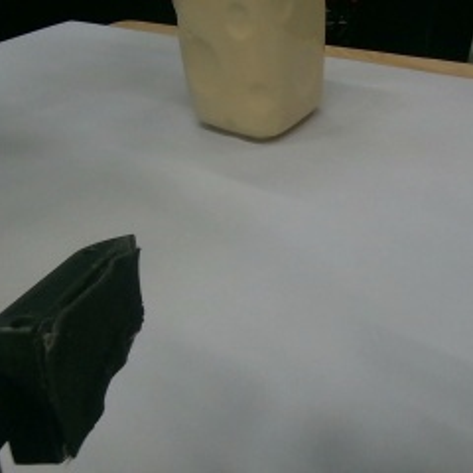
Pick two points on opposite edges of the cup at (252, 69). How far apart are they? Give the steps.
Real size ≈ 9.7 cm
Edge pixels: (184, 69), (322, 69)
Apparent size = 322 − 184 = 138 px
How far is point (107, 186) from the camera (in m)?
0.275
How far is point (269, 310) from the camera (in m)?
0.190
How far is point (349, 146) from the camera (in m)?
0.298
